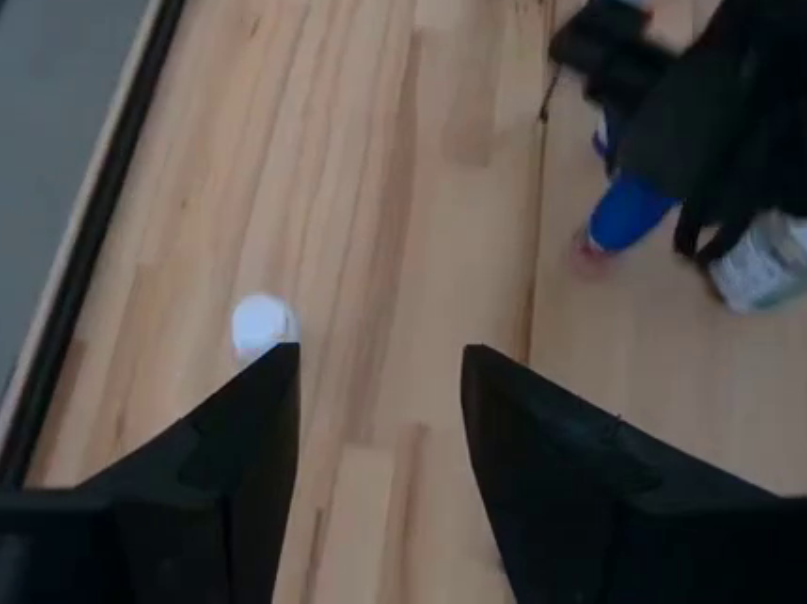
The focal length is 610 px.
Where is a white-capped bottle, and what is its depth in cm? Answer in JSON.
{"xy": [262, 324], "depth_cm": 44.4}
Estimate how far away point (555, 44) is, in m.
0.33
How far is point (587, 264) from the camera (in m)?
0.49
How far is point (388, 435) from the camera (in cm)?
49.3
